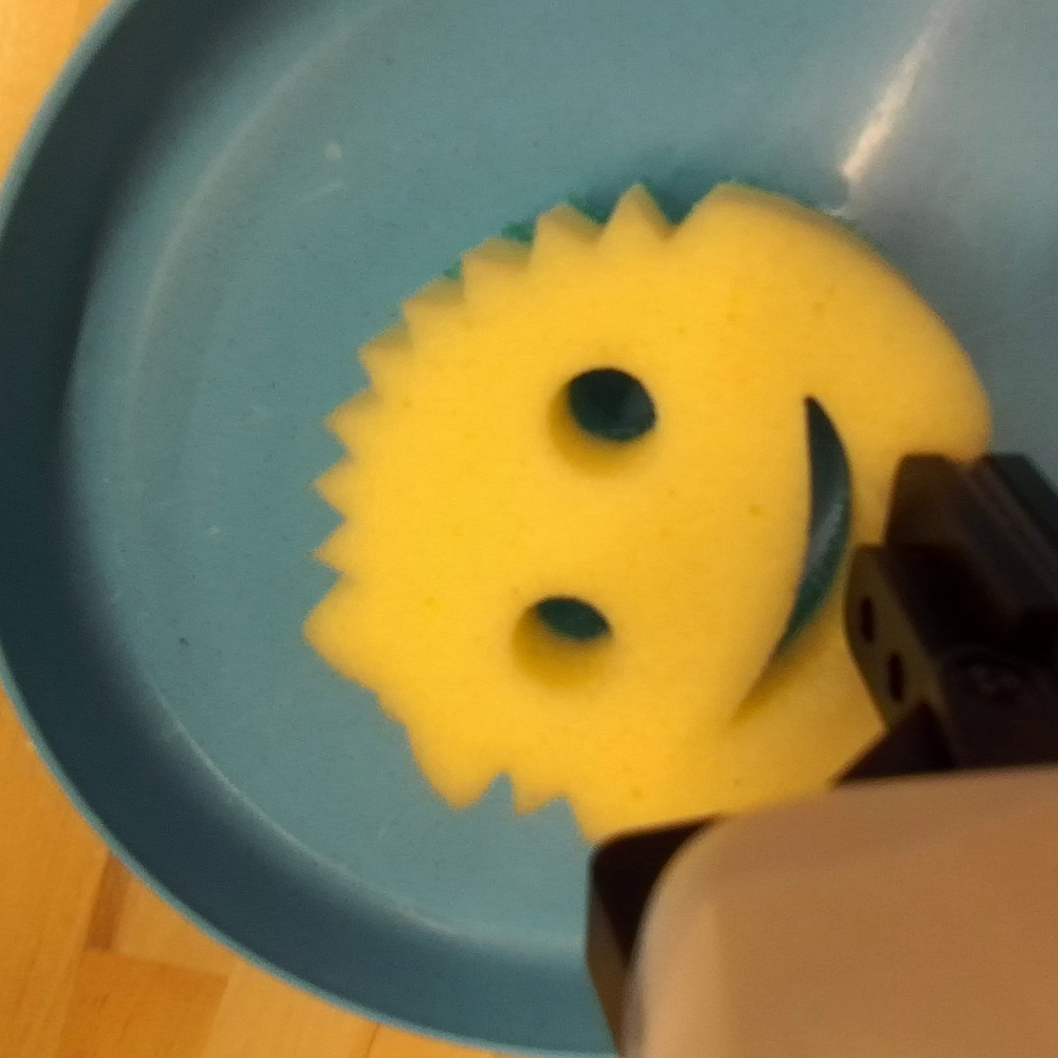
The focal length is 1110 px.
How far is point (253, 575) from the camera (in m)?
0.216
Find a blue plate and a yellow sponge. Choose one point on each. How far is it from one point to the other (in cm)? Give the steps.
Blue plate: at (23, 523), depth ≈ 19.5 cm
Yellow sponge: at (690, 511), depth ≈ 16.2 cm
Offset across the image ≈ 11.1 cm
Depth offset = 19.5 - 16.2 = 3.3 cm
Total distance = √(offset across the image² + depth offset²) = √(11.1² + 3.3²) = 11.6 cm
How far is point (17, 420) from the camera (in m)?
0.185
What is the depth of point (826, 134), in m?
0.182
